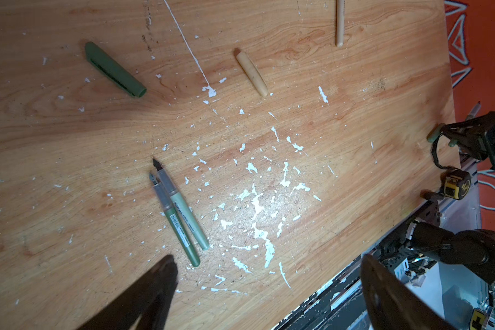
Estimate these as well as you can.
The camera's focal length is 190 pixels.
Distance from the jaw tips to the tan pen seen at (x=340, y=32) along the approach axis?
11.3 inches ahead.

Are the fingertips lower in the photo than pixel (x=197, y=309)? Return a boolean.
False.

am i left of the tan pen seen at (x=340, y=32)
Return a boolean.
true

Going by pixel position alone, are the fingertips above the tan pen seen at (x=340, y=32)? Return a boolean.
False.

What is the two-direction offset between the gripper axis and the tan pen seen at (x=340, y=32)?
It's 4.7 inches to the right and 4.9 inches up.

